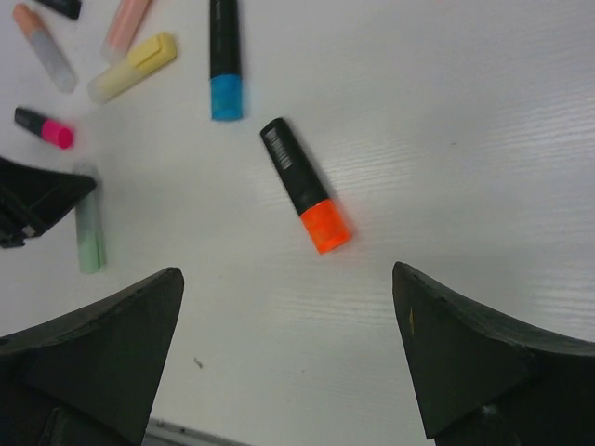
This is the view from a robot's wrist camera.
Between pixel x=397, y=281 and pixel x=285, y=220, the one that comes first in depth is pixel x=397, y=281.
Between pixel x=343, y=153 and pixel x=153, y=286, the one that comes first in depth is pixel x=153, y=286.
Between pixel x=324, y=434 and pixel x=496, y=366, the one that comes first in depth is pixel x=496, y=366.
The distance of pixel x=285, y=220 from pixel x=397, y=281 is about 6.2 inches.
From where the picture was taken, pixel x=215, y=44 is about 11.2 inches away.
